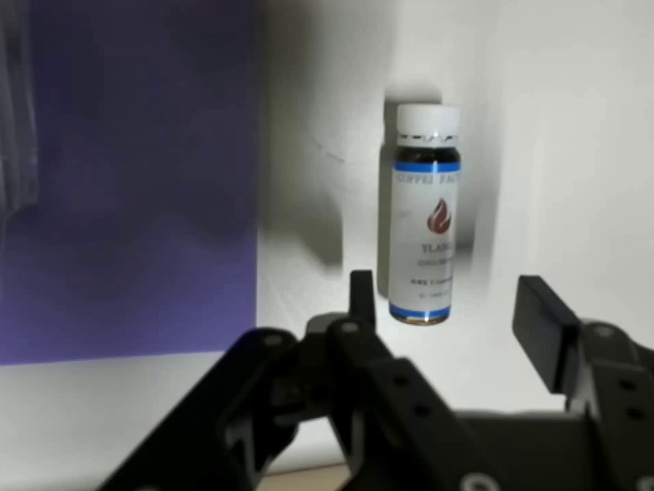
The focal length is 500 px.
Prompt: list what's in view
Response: small labelled bottle, purple sheet, clear plastic item, black gripper

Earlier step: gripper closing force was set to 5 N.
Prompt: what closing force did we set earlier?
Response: 5 N

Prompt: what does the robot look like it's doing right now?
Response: It looks like the gripper is lining up to grasp something in front of it.

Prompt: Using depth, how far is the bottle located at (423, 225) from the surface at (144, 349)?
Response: 11 centimetres

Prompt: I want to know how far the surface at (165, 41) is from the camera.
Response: 16 centimetres

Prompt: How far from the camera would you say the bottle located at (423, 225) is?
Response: 18 centimetres

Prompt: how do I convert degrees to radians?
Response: Multiply the degrees by pi and divide by 180.

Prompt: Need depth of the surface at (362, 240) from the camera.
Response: 19 centimetres

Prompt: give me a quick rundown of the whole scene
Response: A small bottle with a white cap and a white and blue label is on a pale surface, near the open black gripper jaws. A flat purple sheet covers much of the left side, with part of a clear plastic item at the far left edge. Soft shadows fall across the surface.

